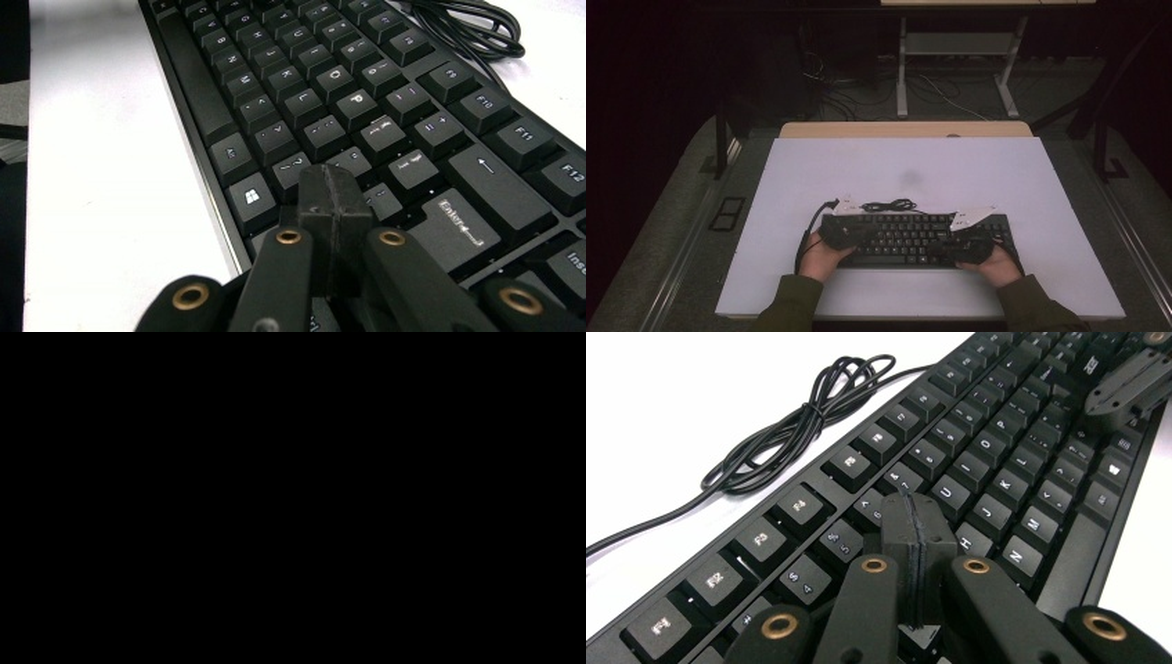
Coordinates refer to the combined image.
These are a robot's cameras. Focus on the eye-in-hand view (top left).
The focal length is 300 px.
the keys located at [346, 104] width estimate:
16 mm
